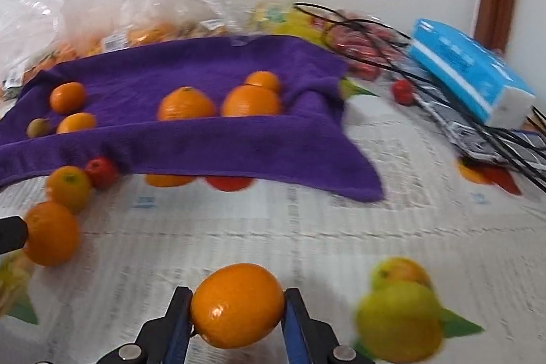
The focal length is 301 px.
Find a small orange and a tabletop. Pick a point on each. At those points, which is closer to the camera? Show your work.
Small orange: at (238, 306), depth ≈ 10.1 cm
Tabletop: at (329, 229), depth ≈ 17.1 cm
Depths: 10.1 < 17.1
Closer: small orange
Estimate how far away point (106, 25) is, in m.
0.35
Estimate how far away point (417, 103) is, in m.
0.26
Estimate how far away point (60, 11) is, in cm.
26.8
